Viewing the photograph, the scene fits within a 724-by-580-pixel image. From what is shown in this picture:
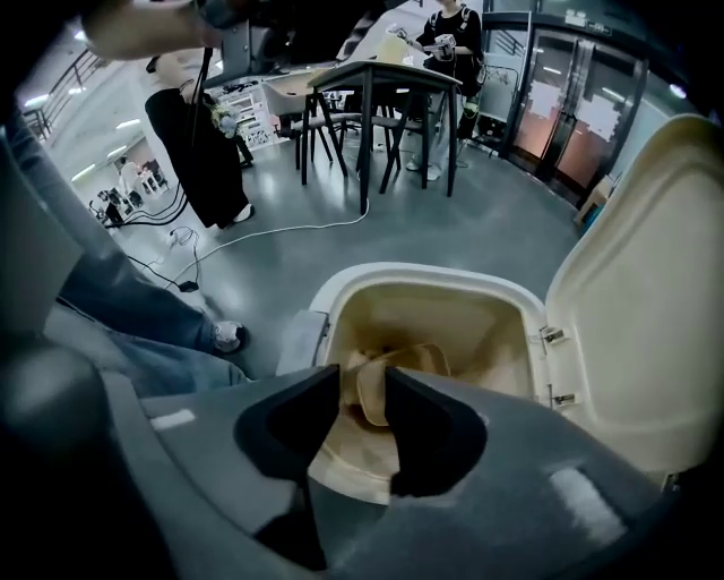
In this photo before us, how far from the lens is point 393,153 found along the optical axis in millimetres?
856

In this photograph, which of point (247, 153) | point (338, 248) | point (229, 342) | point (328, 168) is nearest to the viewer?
point (229, 342)

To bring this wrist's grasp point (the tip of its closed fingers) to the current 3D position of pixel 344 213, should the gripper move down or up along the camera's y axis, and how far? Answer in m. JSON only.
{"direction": "up", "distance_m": 0.462}

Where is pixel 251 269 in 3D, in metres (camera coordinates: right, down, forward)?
(-0.535, -0.069, 0.746)

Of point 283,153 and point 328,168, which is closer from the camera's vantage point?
point 328,168

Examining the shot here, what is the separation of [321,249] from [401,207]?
21.99 inches

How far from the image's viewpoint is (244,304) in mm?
645

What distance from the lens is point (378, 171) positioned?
1.310m

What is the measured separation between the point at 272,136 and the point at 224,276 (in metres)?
4.145

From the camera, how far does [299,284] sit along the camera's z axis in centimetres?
69.2

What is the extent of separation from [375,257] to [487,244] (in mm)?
644

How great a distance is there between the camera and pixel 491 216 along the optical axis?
0.965m

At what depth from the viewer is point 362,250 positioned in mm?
788

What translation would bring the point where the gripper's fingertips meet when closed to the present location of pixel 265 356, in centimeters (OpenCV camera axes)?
(-33.5, 20.6, 42.5)

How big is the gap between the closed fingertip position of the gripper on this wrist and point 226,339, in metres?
0.657

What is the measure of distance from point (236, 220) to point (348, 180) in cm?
87.0

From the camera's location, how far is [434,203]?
102.4 cm

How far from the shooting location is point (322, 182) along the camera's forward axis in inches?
47.80

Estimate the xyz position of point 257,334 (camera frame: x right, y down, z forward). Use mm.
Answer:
(-396, 195, 575)

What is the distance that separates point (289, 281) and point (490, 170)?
2436mm

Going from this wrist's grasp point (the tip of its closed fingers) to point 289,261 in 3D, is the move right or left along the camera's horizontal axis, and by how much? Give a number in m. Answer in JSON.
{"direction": "left", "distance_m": 0.335}

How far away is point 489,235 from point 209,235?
1.800 m

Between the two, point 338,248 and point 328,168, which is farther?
point 328,168

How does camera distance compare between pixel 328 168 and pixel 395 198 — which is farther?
pixel 328 168

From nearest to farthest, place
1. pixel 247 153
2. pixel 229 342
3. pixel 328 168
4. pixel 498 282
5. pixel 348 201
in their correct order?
1. pixel 498 282
2. pixel 229 342
3. pixel 348 201
4. pixel 328 168
5. pixel 247 153

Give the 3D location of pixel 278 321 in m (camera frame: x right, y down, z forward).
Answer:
(-0.316, 0.144, 0.606)

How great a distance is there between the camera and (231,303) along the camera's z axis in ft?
2.128
